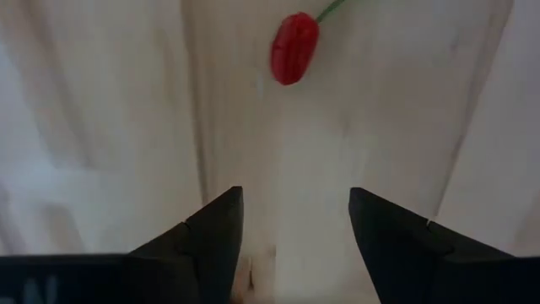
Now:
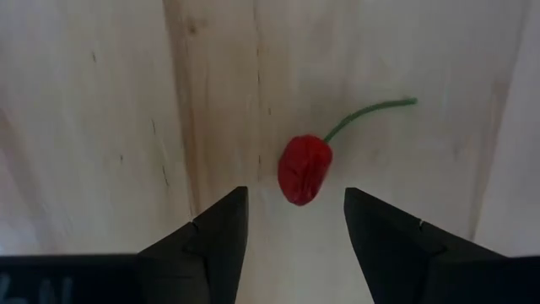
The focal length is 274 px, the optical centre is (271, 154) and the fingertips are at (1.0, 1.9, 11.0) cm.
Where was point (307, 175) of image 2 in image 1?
[291, 48]
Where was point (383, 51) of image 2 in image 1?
out of view
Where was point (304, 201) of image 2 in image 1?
[289, 80]
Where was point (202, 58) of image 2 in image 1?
out of view
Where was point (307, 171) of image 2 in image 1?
[291, 44]
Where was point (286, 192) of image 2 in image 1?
[273, 71]
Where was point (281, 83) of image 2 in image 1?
out of view
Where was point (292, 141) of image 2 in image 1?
[283, 21]
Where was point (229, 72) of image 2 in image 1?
out of view
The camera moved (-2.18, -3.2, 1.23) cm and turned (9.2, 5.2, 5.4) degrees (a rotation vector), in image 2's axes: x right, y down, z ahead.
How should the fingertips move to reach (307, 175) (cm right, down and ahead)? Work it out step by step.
Match in image 1: (291, 48)
Lens distortion: small
With the camera's turn undone = (291, 48) rotated by (-9.2, -5.2, -5.4) degrees = (258, 96)
Parallax in y = 96 - 175 = -79 px
Pixels from centre = 96 - 154 = -58 px
Depth = (focal length · move down - pixels from centre · move ahead) / parallax = (274 · (-3.2) - (-58) · 1.23) / (-79) = (-876.8 - (-71.34)) / (-79) = -805.46 / (-79) = 10.2 cm
Right of the camera = (x - centre x) · depth / focal length = (307 - 271) · 10.2 / 274 = 1.3 cm
Down from the camera = (y - centre y) · depth / focal length = (175 - 154) · 10.2 / 274 = 0.8 cm
Offset = (right, down, depth) - fingertips = (1.3, 0.8, 10.2) - (1.0, 1.9, 11.0) = (0.3, -1.1, -0.8) cm
Between the fingers? maybe
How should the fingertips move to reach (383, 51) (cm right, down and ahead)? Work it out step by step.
Match in image 1: out of view, so can't triangulate
Estimated depth ≈ 11.1 cm
Right of the camera = (x - centre x) · depth / focal length = (383 - 271) · 11.1 / 274 = 4.5 cm
Down from the camera = (y - centre y) · depth / focal length = (51 - 154) · 11.1 / 274 = -4.2 cm
Offset = (right, down, depth) - fingertips = (4.5, -4.2, 11.1) - (1.0, 1.9, 11.0) = (3.5, -6.1, 0.1) cm
Between the fingers? no
